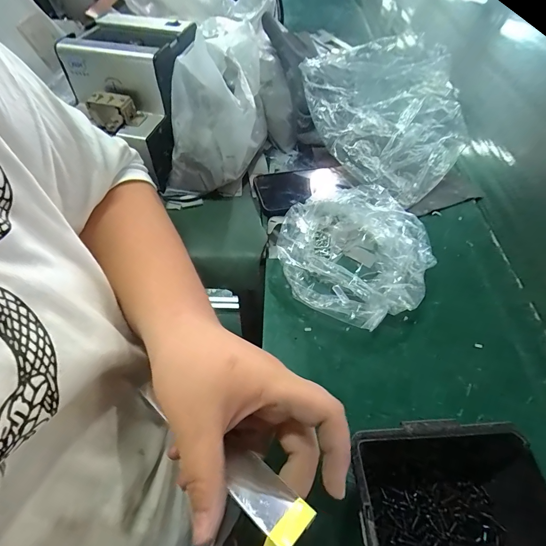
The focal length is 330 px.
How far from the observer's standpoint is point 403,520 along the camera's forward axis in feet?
0.755

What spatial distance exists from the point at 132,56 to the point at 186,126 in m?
0.096

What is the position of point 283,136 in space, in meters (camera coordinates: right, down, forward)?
(0.017, -0.212, 0.505)

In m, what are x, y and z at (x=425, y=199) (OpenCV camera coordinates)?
(0.206, -0.100, 0.445)

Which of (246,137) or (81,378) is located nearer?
(81,378)

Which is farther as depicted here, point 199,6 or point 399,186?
point 199,6

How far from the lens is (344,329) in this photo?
33.0 centimetres

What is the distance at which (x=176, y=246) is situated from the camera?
0.964 feet

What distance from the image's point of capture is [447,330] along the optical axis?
0.334 meters

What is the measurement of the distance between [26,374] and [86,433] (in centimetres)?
6.4

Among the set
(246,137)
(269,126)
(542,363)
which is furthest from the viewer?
(269,126)

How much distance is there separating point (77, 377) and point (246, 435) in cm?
10.7

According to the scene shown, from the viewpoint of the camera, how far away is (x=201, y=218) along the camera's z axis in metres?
0.402

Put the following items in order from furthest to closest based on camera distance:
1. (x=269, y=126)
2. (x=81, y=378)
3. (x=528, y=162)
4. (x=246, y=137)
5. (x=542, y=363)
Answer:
(x=528, y=162)
(x=269, y=126)
(x=246, y=137)
(x=542, y=363)
(x=81, y=378)

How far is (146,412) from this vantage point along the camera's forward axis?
24.7 centimetres

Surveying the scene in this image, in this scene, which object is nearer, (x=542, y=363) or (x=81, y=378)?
(x=81, y=378)

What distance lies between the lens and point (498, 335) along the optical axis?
0.327 metres

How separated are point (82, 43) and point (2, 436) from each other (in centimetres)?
42.5

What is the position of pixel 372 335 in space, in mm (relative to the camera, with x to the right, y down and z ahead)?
(99, 62, 327)

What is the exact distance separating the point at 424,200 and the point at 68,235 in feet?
1.369

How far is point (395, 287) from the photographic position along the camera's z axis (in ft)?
1.106

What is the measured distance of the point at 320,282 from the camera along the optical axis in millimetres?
366

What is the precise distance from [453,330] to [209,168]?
329 millimetres
